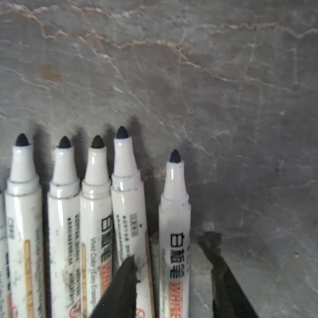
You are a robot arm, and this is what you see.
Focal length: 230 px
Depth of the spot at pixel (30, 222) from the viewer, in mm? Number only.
107

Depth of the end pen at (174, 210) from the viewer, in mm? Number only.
96

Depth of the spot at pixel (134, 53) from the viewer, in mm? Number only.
90

